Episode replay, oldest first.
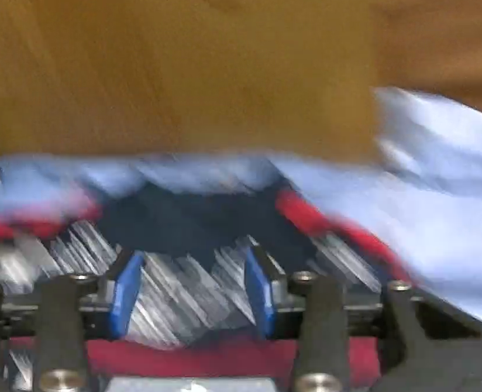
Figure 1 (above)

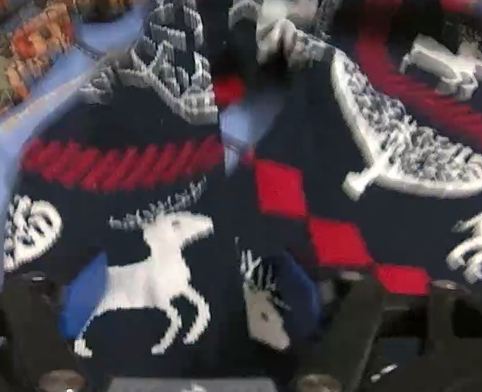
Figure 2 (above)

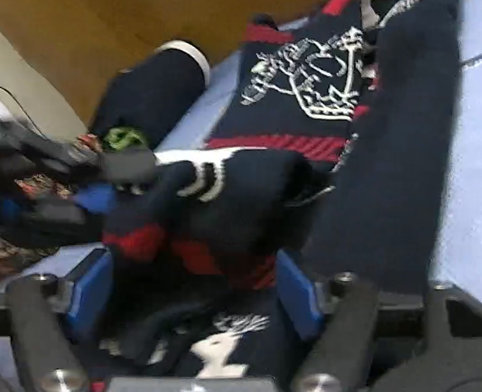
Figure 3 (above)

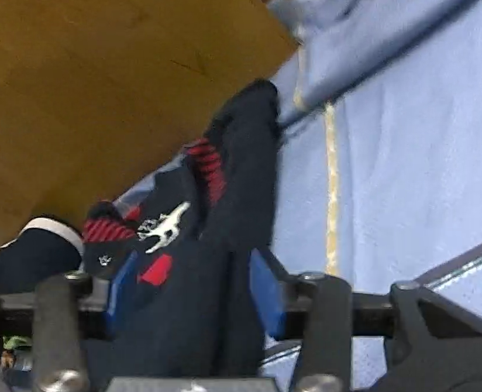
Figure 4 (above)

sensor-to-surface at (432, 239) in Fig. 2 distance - 15.2 cm
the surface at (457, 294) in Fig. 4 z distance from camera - 16.0 cm
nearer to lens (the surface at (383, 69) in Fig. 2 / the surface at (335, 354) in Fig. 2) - the surface at (335, 354) in Fig. 2
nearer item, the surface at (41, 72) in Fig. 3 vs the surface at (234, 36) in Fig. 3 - the surface at (234, 36) in Fig. 3
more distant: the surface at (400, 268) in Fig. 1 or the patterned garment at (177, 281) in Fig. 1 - the patterned garment at (177, 281) in Fig. 1
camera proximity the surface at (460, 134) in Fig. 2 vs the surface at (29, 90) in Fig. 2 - the surface at (460, 134) in Fig. 2
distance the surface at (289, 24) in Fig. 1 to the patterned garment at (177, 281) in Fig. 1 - 16.7 cm
